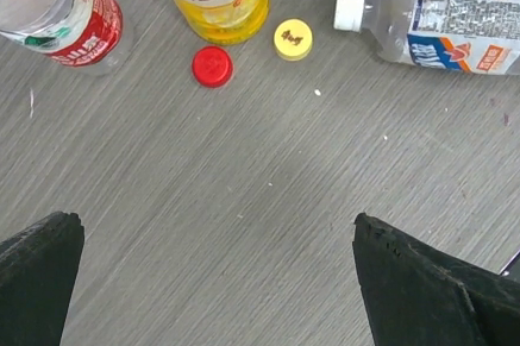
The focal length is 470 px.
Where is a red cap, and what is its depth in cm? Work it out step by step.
Location: (211, 63)
Edges: (212, 46), (212, 87)
Size in the image = 87 − 46 = 41 px
Real size ≈ 3.1 cm
Depth = focal length × real size ÷ size in the image = 470 × 3.1 ÷ 41 = 35.5 cm
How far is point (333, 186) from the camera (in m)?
0.359
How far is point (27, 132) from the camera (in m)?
0.396
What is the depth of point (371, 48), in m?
0.358
